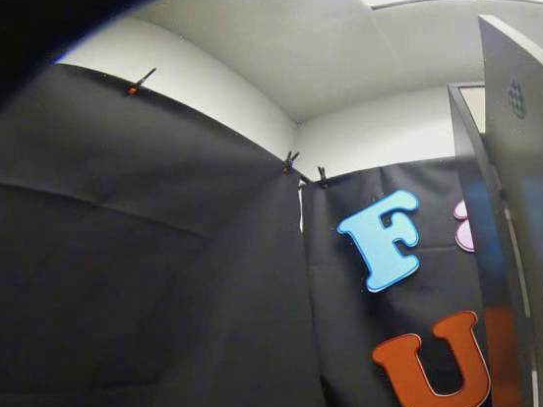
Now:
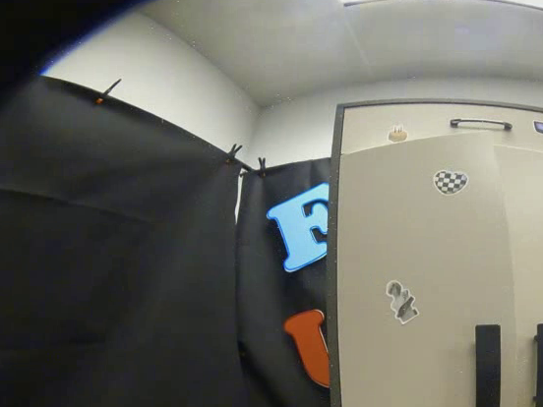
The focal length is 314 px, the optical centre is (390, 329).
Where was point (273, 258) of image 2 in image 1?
[352, 276]
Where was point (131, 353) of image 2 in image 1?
[191, 396]
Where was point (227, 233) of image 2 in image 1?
[294, 249]
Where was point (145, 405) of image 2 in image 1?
out of view
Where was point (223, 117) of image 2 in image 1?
[263, 128]
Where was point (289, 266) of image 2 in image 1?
[373, 286]
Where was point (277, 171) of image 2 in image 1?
[342, 181]
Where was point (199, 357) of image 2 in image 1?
[276, 396]
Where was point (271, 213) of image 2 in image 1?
[343, 227]
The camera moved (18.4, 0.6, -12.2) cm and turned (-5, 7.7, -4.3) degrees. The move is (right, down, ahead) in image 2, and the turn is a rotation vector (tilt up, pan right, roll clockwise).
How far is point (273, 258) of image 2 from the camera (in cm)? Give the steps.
Match in image 1: (352, 276)
Lens distortion: too large to triangulate
Depth by eye ≈ 101.7 cm
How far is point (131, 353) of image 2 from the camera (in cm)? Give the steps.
Match in image 1: (191, 396)
Lens distortion: too large to triangulate
Depth by eye ≈ 59.4 cm
